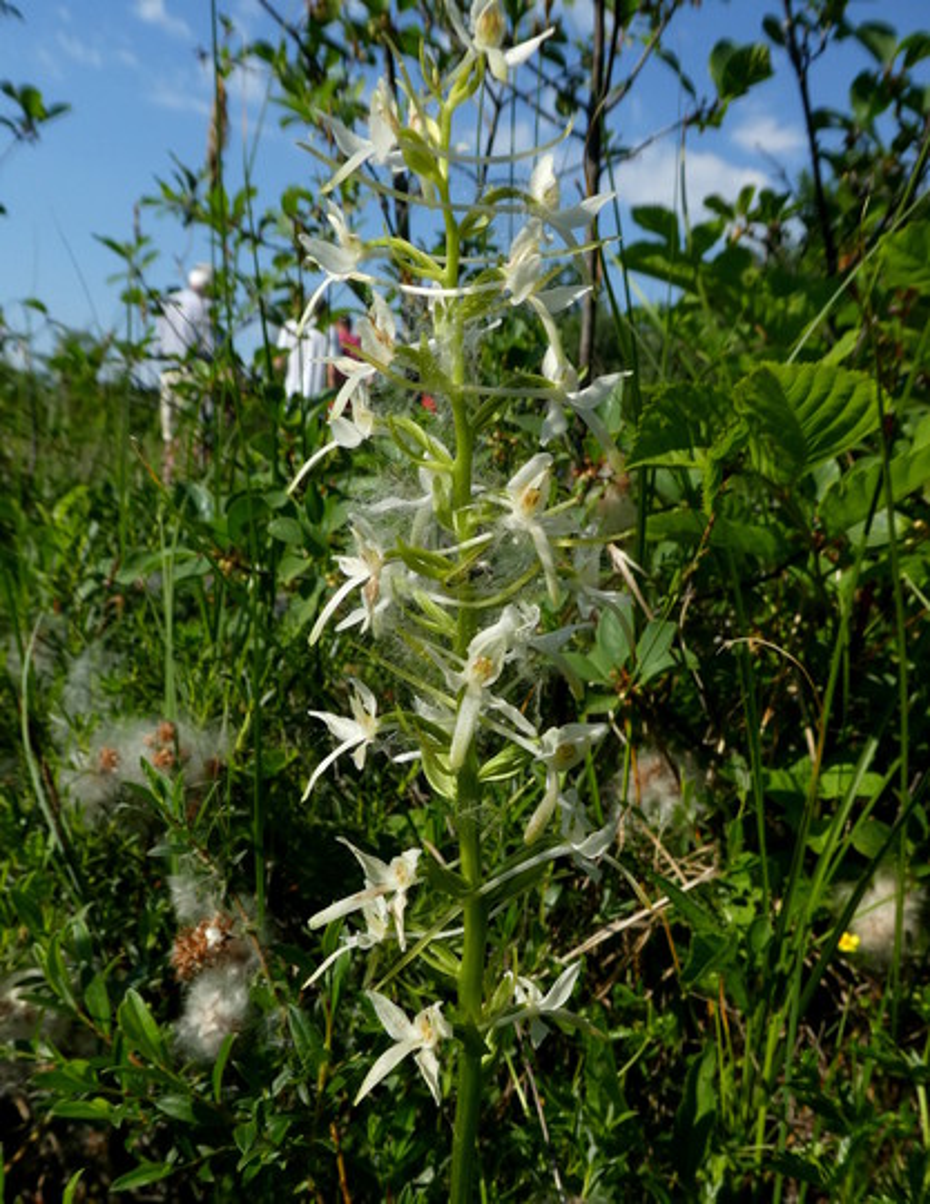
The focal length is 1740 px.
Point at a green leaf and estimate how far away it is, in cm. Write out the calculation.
Pixel: (803, 415)
Opposite edges: (748, 426), (873, 400)
Apparent span = sqrt((873 - 748)^2 + (426 - 400)^2) = 128 px
Real span ≈ 4.0 cm
Distance = focal length * real span / apparent span = 1740 * 4.0 / 128 = 54.4 cm
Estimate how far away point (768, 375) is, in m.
0.536
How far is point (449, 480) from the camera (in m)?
0.434
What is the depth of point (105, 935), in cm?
57.7
